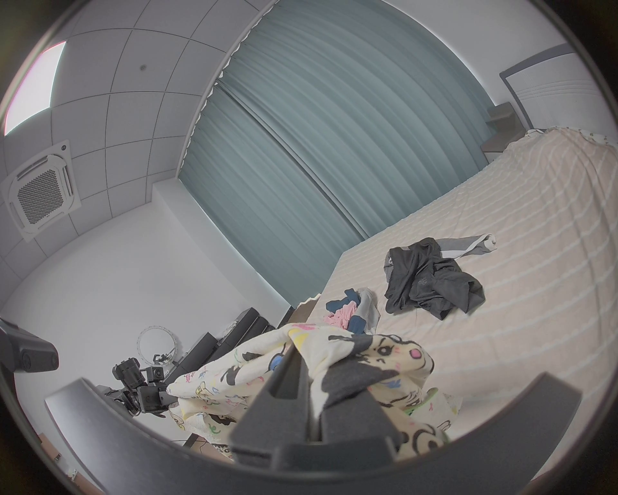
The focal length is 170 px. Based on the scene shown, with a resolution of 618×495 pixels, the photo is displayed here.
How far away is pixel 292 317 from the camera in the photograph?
2469 mm

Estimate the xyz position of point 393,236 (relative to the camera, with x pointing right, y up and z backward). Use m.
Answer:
(0.602, 0.077, -1.112)

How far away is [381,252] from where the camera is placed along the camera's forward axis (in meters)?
1.068

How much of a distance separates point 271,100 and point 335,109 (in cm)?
65.4

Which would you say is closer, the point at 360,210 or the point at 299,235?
the point at 360,210

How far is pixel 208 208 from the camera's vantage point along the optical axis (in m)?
2.272

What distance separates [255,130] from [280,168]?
1.667ft

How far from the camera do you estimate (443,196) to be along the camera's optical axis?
0.958m

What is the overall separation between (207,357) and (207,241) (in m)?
1.508

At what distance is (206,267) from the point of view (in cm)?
213.6

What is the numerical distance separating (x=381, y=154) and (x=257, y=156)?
48.76 inches

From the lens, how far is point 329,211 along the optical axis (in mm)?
1626

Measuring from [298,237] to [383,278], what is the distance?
1238 millimetres

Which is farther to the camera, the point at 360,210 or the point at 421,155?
the point at 360,210

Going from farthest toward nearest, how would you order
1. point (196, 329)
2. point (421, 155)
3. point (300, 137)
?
1. point (196, 329)
2. point (300, 137)
3. point (421, 155)

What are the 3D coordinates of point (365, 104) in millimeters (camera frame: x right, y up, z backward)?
(458, 1161, -1057)

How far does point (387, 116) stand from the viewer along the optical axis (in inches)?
41.09

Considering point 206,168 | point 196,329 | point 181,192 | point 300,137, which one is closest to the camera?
point 300,137

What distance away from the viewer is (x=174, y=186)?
2121 millimetres

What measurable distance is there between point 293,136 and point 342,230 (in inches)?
40.93

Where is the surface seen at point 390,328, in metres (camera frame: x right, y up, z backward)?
(0.299, -0.296, -0.539)

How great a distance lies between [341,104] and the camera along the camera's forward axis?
1.124 meters

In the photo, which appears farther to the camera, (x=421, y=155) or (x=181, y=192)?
(x=181, y=192)
